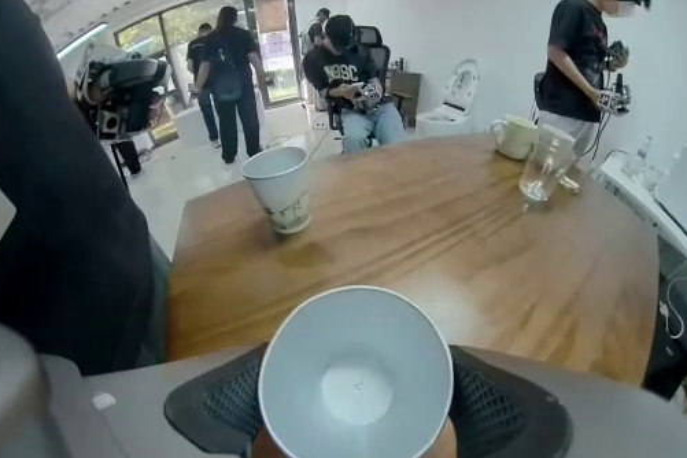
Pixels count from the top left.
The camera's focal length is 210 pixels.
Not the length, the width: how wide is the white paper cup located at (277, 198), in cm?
5.7 cm
